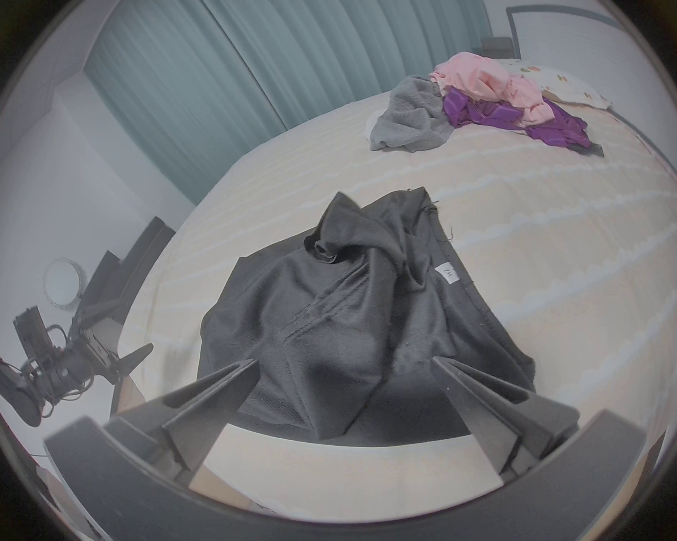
Operator: What's the depth to the spot at [426, 168]? Answer in cm.
Robot: 23.7 cm
Operator: From where the camera stands, is the spot at [449, 161] or the spot at [473, 239] closer?
Robot: the spot at [473, 239]
Operator: Along the viewing direction, how far away is the spot at [302, 221]? Answer in cm.
Robot: 28.1 cm
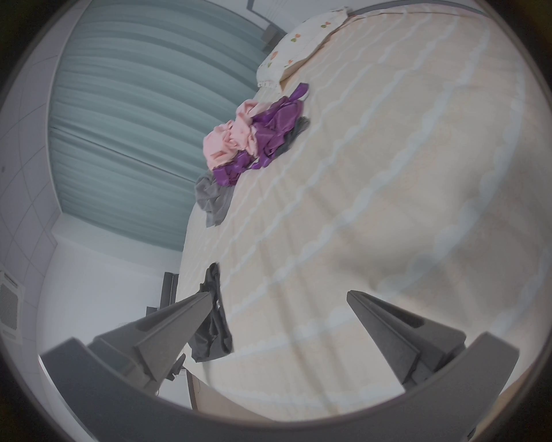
Operator: What's the depth to the spot at [318, 221]? Answer in cm.
Robot: 16.6 cm
Operator: From where the camera stands, is the spot at [319, 348] or the spot at [190, 210] closer?
Robot: the spot at [319, 348]
Operator: Along the viewing direction, how far away is the spot at [237, 185]? Answer in cm.
Robot: 45.1 cm
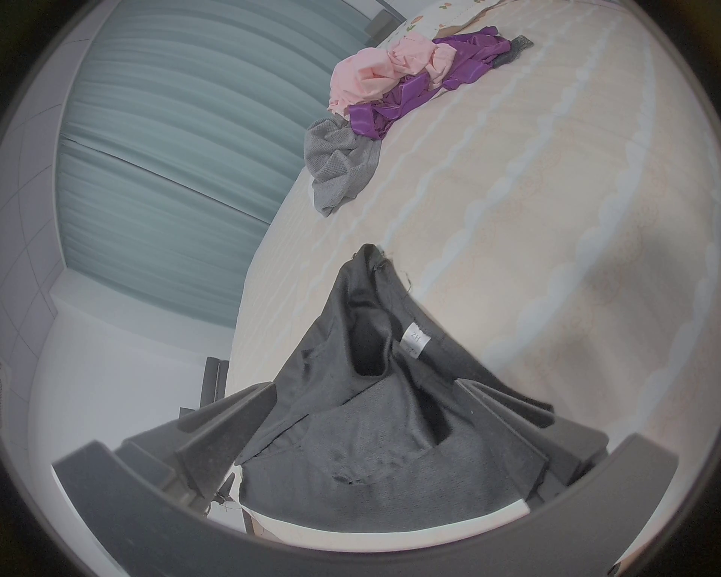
Operator: What's the depth to the spot at [283, 405]? Answer in cm.
Robot: 24.6 cm
Operator: From where the camera stands, is the spot at [420, 133] or the spot at [384, 357] closer?
Robot: the spot at [384, 357]
Operator: Along the viewing direction, how far away is the spot at [422, 170]? Answer in cm.
Robot: 19.0 cm
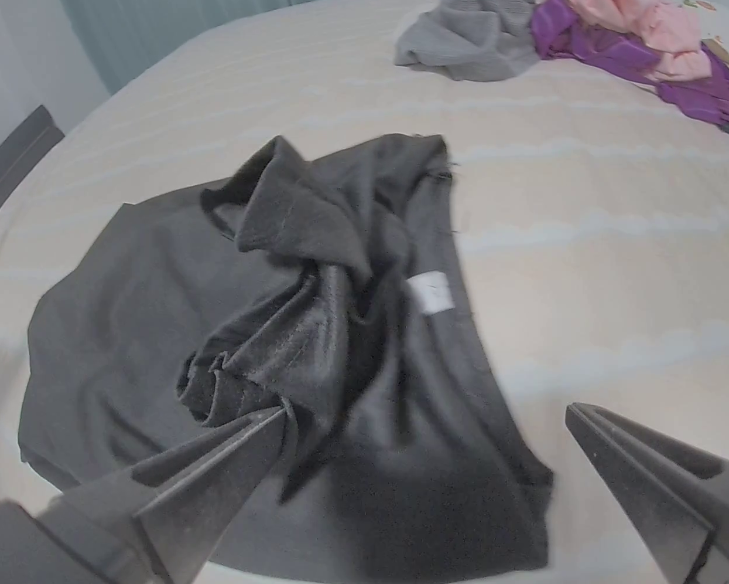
Operator: What's the depth to the spot at [562, 108]? Answer in cm.
Robot: 19.9 cm
Operator: From where the camera stands, is the spot at [483, 251] or the spot at [361, 424] closer?
Robot: the spot at [361, 424]
Operator: Along the viewing direction, how far away is the spot at [463, 65]? Answer in cm.
Robot: 23.7 cm
